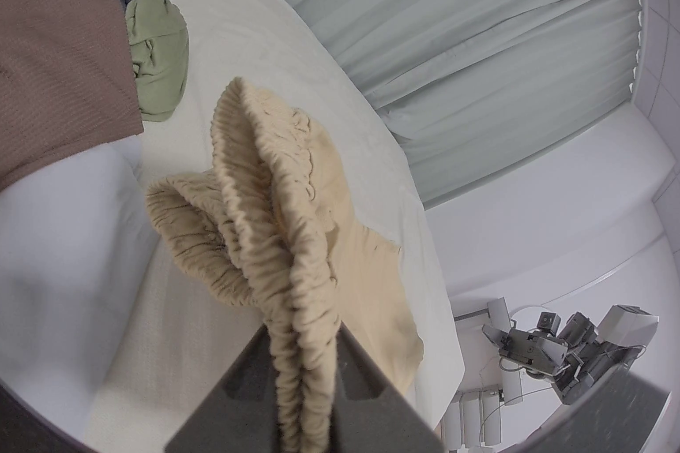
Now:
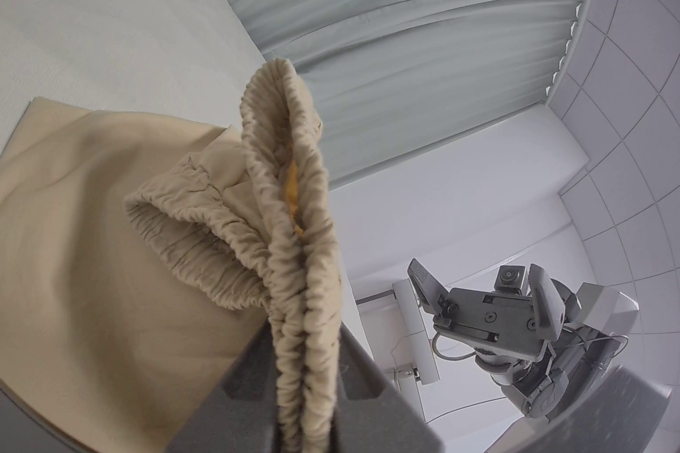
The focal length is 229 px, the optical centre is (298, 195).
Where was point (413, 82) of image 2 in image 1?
[502, 102]
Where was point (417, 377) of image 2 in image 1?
[501, 398]
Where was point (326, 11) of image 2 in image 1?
[416, 51]
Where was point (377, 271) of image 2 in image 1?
[473, 288]
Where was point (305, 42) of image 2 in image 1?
[401, 81]
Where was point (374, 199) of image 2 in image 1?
[471, 216]
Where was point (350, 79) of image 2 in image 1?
[443, 107]
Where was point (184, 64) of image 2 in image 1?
[348, 151]
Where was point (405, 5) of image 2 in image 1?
[486, 34]
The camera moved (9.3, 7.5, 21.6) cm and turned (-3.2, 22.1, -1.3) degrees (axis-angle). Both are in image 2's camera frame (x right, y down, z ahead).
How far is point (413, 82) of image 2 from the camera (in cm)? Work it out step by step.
Match in image 1: (502, 102)
Lens distortion: too large to triangulate
Depth ≈ 131.4 cm
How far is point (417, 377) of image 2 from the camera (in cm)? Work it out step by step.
Match in image 1: (501, 398)
Lens distortion: too large to triangulate
Depth ≈ 170.3 cm
